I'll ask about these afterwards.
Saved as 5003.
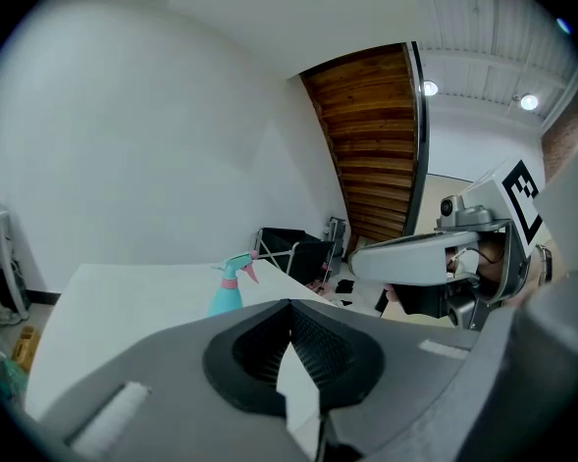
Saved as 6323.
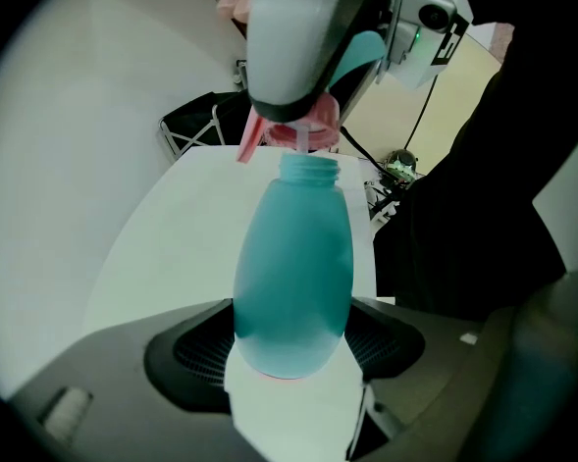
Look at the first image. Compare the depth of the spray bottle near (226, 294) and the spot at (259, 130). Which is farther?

Probably the spot at (259, 130).

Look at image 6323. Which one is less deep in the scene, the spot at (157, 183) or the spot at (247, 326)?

The spot at (247, 326) is closer.

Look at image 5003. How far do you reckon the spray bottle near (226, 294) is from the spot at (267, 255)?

1.12 metres or so.

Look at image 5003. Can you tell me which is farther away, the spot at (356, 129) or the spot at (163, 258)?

That's the spot at (356, 129).

